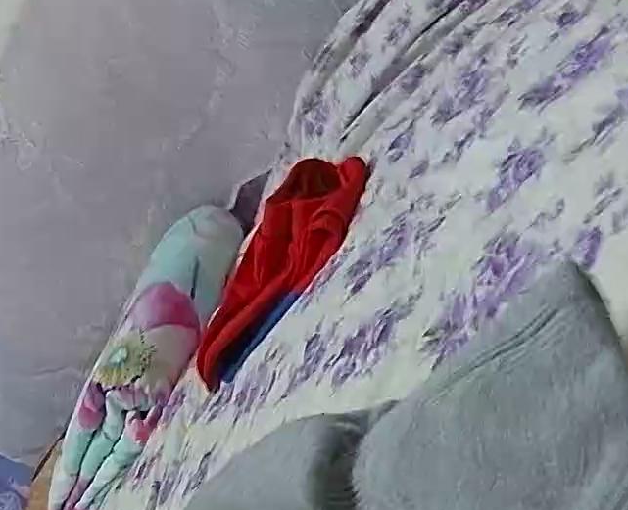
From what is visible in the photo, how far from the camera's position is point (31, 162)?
104.6cm

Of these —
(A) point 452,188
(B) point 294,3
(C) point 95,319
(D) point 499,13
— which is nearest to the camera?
(A) point 452,188

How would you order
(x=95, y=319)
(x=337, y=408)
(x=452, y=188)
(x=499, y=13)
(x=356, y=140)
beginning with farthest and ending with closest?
(x=95, y=319), (x=356, y=140), (x=499, y=13), (x=452, y=188), (x=337, y=408)

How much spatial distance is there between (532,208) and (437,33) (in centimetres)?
50.7

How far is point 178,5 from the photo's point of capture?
886 millimetres

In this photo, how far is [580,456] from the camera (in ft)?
0.264

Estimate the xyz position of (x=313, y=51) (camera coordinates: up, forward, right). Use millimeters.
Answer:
(307, 873, -11)

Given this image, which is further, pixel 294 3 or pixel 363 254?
pixel 294 3

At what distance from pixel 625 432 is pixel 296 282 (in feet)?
1.447

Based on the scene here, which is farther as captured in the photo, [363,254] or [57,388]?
[57,388]

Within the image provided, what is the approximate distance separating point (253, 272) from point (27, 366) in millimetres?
943

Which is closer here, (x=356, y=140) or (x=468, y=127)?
(x=468, y=127)

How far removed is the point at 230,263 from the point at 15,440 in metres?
0.846

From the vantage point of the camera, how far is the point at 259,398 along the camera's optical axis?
0.416 metres

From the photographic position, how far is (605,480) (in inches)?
2.86

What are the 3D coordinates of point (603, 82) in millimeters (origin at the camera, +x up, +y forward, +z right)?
(87, 252, 128)

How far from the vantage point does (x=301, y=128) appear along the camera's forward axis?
0.893 m

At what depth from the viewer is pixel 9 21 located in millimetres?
940

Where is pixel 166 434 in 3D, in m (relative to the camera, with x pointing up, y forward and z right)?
(-0.184, 0.618, -0.164)

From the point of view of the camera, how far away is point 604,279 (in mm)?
155

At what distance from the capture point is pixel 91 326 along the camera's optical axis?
1.199 metres

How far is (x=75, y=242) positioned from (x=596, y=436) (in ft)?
3.778

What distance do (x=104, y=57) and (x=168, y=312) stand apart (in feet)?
1.547
